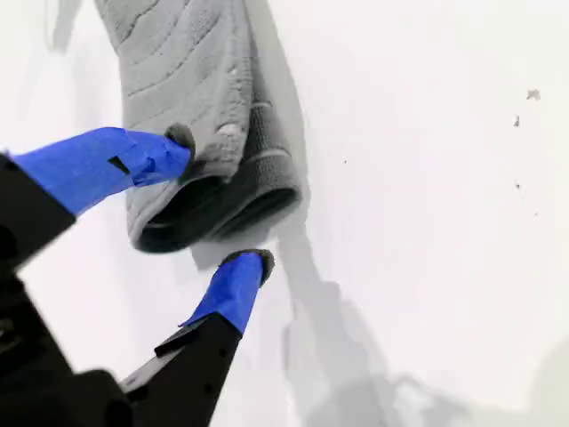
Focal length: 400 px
Is point column 492, row 271 more remote from the camera than point column 261, row 174?
A. Yes B. No
-> B
Is point column 433, row 313 more remote from the camera than point column 323, row 159?
A. Yes B. No
-> B
How far is point column 245, row 221 from where the picture was taken?
A. 88.0 cm B. 19.9 cm C. 32.6 cm D. 53.6 cm
-> B
What is the distance between point column 261, row 174 and point column 433, row 313, measured point to point?
A. 16.5 cm B. 8.4 cm C. 4.2 cm D. 32.5 cm
-> B
How much distance separates the camera from point column 306, row 128?
A. 18.3 cm B. 9.0 cm C. 4.4 cm
-> A
